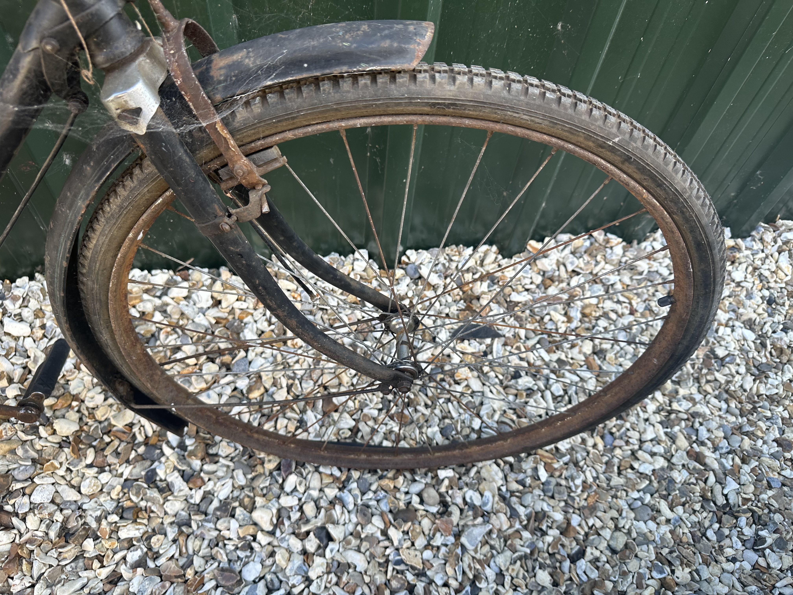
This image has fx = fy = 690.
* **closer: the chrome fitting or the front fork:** chrome fitting
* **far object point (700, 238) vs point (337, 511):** point (337, 511)
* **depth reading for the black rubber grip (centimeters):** 78.0
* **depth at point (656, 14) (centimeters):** 85.2
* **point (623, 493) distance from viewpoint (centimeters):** 87.6
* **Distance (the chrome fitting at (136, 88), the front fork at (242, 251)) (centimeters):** 15.9
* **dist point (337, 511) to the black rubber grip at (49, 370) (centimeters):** 37.0
